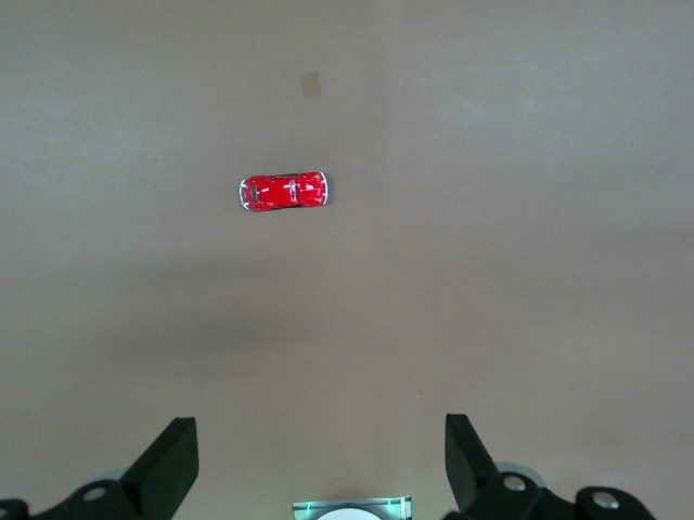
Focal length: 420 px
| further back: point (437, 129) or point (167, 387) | Point (167, 387). |
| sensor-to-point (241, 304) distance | 61.1 cm. |
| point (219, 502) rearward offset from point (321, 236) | 10.2 cm. |
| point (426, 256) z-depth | 59.3 cm. |
